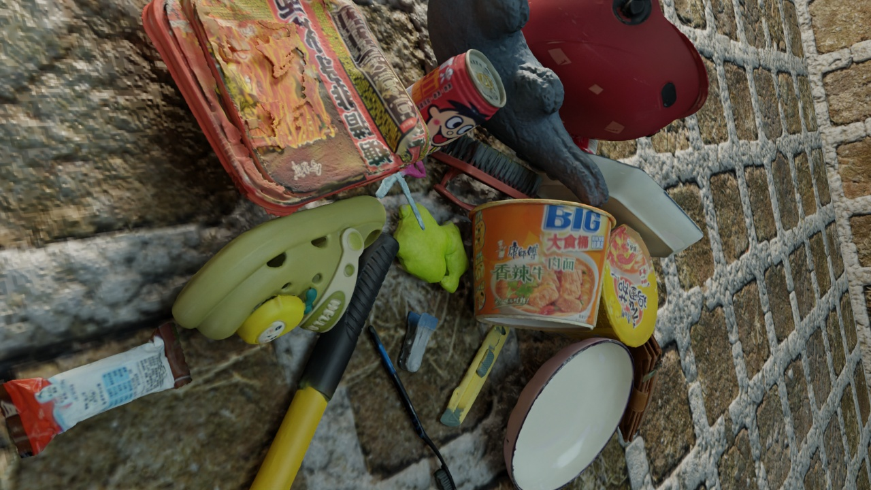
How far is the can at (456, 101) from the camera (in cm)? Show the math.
Opposite edges: (422, 117), (497, 72)
Real size parallel to the image plane ≈ 8.4 cm
Size in pixels = sqrt((497 - 422)^2 + (117 - 72)^2) = 87 px
Focal length ≈ 620 px
Depth = focal length * real size / size in pixels = 620 * 8.4 / 87 = 59.9 cm
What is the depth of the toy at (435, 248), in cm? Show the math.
Opposite edges: (395, 229), (468, 265)
Real size parallel to the image plane ≈ 7.9 cm
Size in pixels = sqrt((468 - 395)^2 + (265 - 229)^2) = 81 px
Depth = focal length * real size / size in pixels = 620 * 7.9 / 81 = 60.5 cm
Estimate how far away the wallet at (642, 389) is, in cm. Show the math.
Opposite edges: (645, 342), (631, 441)
Real size parallel to the image plane ≈ 12.3 cm
Size in pixels = sqrt((645 - 631)^2 + (441 - 342)^2) = 100 px
Depth = focal length * real size / size in pixels = 620 * 12.3 / 100 = 76.3 cm
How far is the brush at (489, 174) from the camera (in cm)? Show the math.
Opposite edges: (443, 147), (535, 196)
Real size parallel to the image plane ≈ 11.3 cm
Size in pixels = sqrt((535 - 443)^2 + (196 - 147)^2) = 104 px
Depth = focal length * real size / size in pixels = 620 * 11.3 / 104 = 67.4 cm
